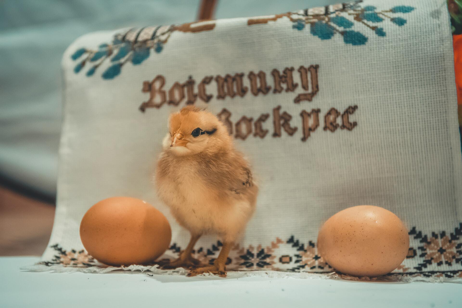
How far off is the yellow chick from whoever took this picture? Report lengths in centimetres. 32.9 centimeters
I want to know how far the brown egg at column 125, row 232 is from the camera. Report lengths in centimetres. 33.6 centimeters
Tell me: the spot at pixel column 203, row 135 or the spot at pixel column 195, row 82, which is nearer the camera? the spot at pixel column 203, row 135
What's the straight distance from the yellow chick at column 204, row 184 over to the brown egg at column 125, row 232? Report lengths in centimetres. 5.7 centimeters
